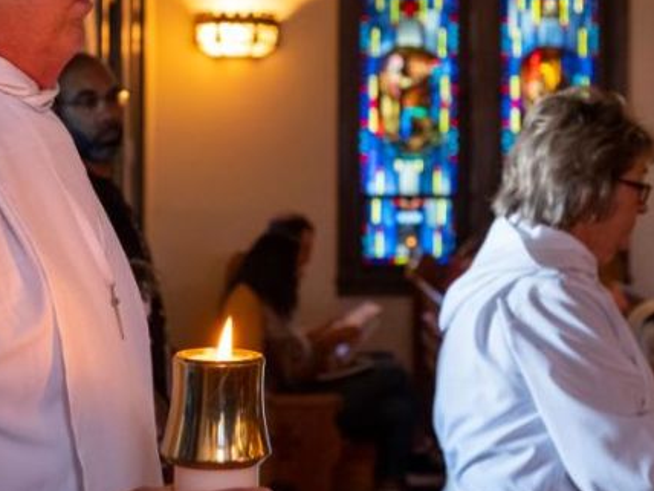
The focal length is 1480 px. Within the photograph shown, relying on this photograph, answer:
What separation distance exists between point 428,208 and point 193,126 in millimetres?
1445

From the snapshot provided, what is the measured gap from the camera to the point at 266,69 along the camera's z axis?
826 cm

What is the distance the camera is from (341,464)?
732cm

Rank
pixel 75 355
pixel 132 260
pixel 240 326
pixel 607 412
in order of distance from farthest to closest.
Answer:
pixel 240 326 → pixel 132 260 → pixel 607 412 → pixel 75 355

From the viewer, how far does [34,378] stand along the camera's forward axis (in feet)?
4.29

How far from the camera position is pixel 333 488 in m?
6.95

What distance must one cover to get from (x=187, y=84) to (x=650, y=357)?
4784 mm

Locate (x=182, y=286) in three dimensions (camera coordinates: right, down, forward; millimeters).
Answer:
(-798, 227, 8194)

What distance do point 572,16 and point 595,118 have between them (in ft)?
20.9

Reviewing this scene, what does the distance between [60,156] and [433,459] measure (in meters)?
5.85

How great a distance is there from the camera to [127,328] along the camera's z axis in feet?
4.75

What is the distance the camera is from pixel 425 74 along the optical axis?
28.0 feet

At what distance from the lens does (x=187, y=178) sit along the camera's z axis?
819cm

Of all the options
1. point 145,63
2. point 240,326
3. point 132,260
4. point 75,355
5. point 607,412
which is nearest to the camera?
point 75,355

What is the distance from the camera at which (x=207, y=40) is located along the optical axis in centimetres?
804

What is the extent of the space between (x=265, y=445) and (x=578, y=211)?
4.24ft

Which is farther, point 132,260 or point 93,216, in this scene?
point 132,260

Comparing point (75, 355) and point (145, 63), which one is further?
point (145, 63)

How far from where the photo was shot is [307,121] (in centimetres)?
829

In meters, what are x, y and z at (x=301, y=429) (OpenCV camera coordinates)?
(-0.10, 0.70, 5.67)

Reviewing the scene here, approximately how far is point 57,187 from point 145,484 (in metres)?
0.30

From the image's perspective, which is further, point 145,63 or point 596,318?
point 145,63

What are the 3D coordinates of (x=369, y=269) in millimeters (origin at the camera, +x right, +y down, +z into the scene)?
(240, 138, 8414)
